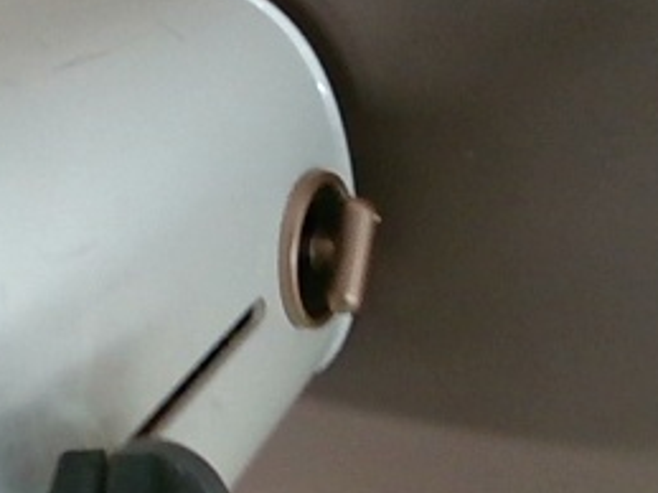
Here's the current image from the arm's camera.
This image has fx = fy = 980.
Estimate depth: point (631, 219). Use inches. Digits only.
10.2
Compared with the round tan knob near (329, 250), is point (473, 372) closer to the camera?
No
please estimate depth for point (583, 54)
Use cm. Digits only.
24.5
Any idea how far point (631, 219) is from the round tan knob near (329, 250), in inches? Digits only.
3.0
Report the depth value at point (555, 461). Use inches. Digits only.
11.9
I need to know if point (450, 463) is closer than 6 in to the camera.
No
